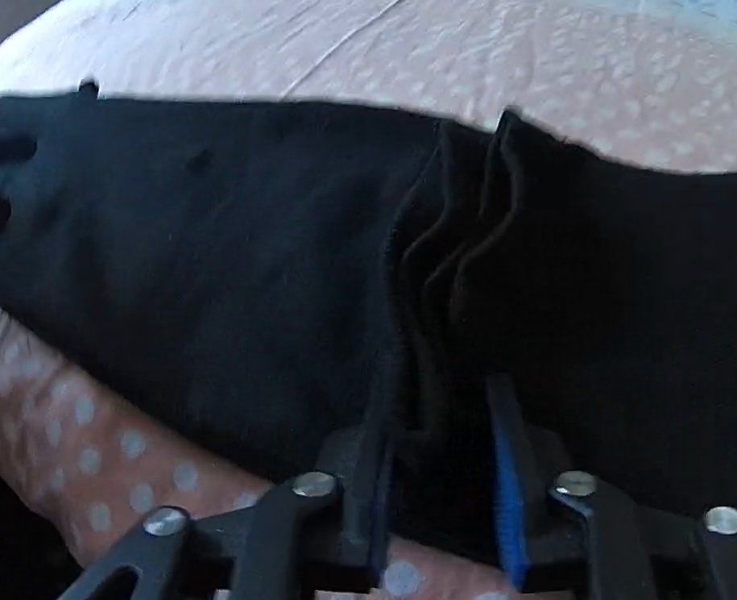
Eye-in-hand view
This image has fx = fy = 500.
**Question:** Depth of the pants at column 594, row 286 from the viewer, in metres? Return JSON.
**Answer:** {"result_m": 0.14}

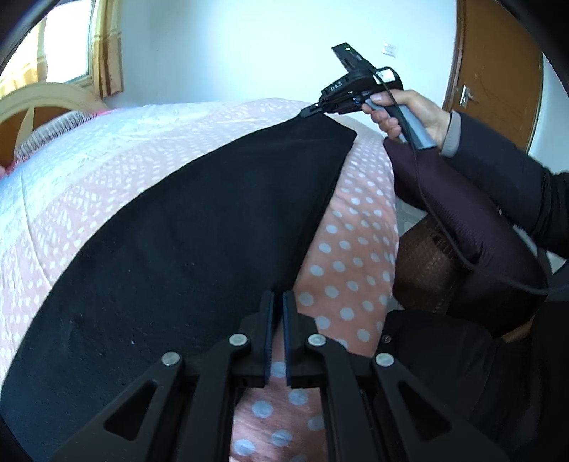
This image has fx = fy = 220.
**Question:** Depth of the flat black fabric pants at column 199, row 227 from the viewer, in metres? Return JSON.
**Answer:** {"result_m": 0.16}

